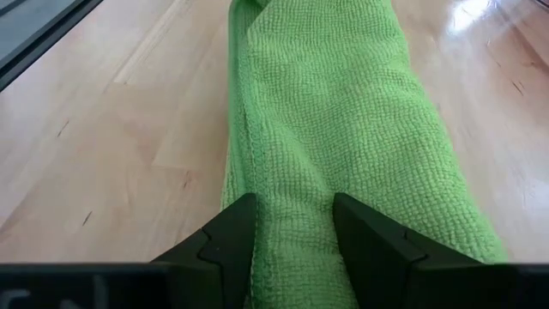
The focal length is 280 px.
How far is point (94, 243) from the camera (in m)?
0.102
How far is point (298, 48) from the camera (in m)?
0.145
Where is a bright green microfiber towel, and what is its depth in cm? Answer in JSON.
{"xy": [338, 131], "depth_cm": 12.0}
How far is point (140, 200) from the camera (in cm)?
11.3
